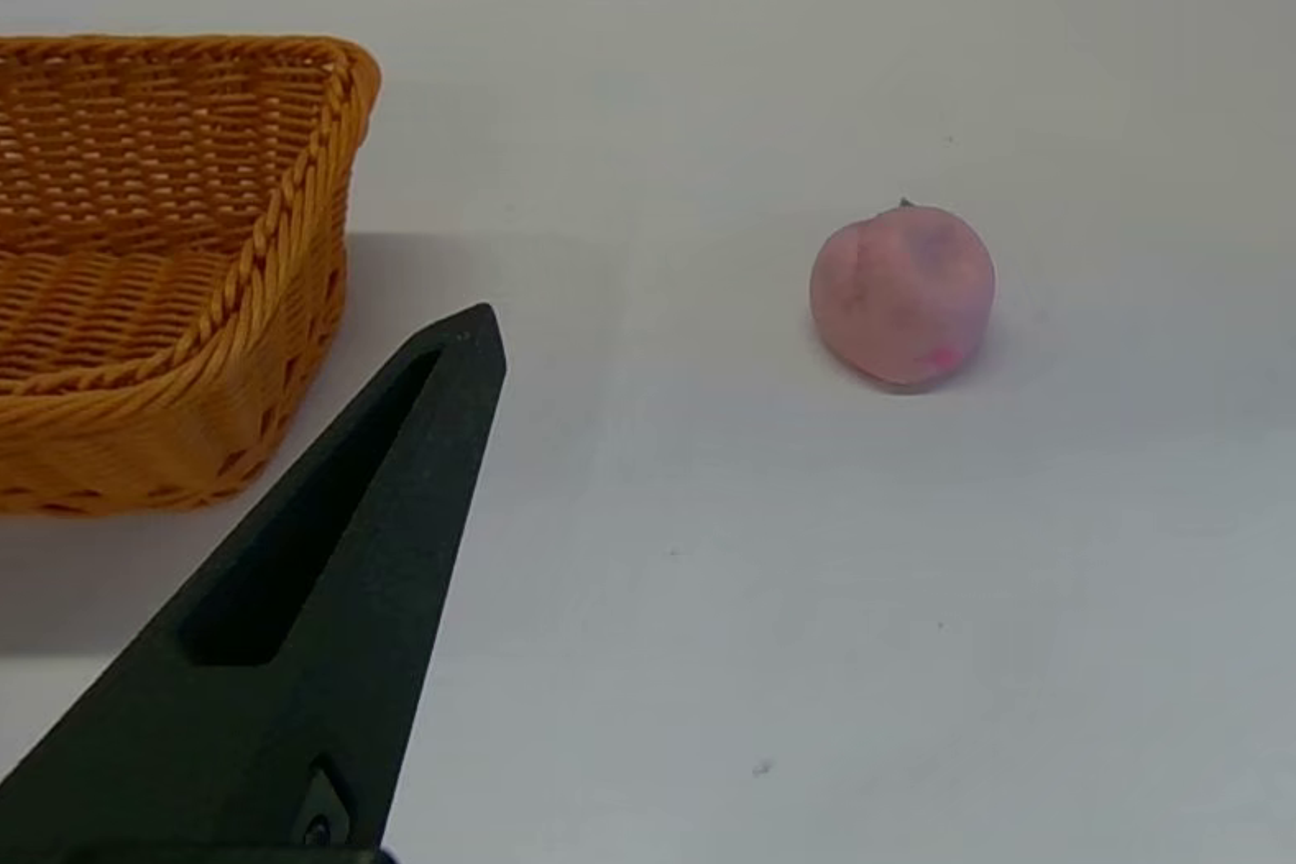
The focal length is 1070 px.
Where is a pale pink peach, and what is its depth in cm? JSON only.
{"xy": [899, 291], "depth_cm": 36.4}
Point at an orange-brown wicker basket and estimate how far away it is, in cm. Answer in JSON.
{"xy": [27, 257], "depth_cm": 44.3}
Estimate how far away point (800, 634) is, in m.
0.322
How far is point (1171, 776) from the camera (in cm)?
28.7
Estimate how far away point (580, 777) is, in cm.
29.2
